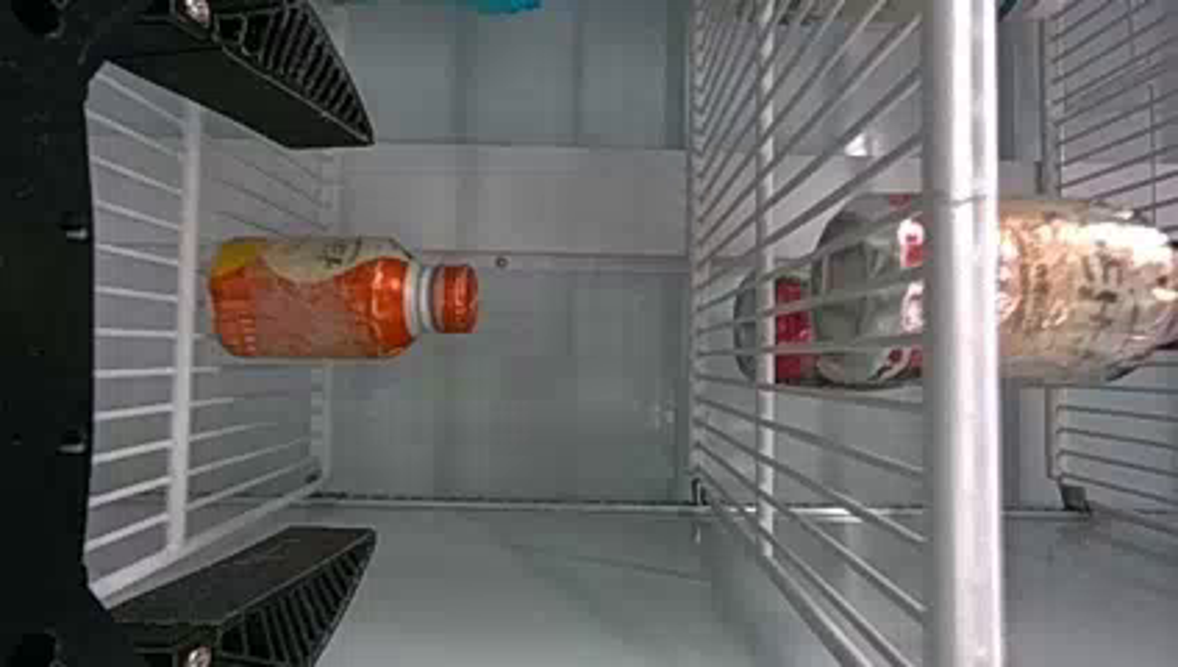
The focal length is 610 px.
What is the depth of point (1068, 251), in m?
0.184
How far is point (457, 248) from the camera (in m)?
0.468
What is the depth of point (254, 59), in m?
0.126
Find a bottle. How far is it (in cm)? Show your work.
Position in the image: (318, 298)
Edge pixels: (212, 298), (476, 298)
Apparent size = 476 - 212 = 264 px
True size ≈ 13.2 cm
Depth = focal length * true size / apparent size = 610 * 13.2 / 264 = 30.5 cm
